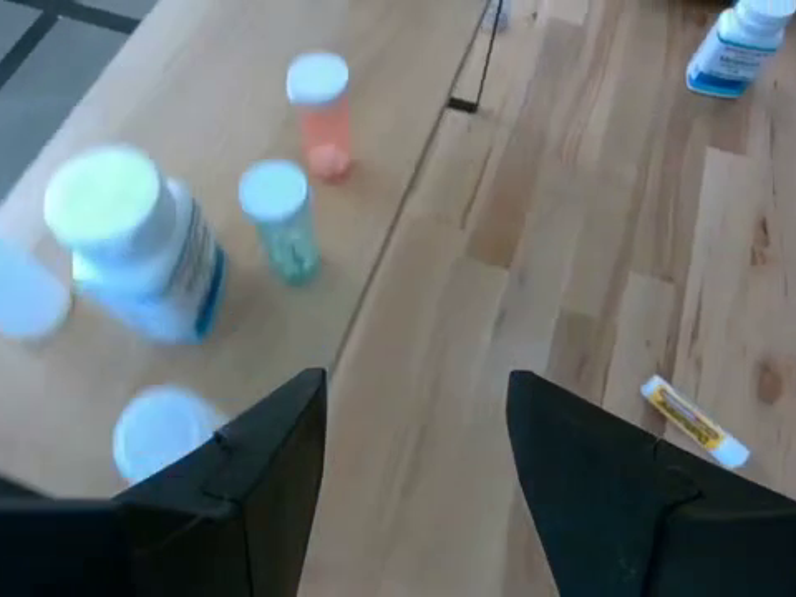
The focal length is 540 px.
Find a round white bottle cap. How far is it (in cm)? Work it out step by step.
Position in the image: (166, 423)
Endpoints: (113, 455), (200, 400)
Size in pixels = √((200 - 113)² + (455 - 400)²) = 103 px
Actual size ≈ 3.1 cm
Distance from the camera = focal length · actual size / size in pixels = 540 · 3.1 / 103 = 16.3 cm
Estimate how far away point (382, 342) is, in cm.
39.9
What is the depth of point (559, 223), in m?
0.437
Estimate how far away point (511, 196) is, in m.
0.448
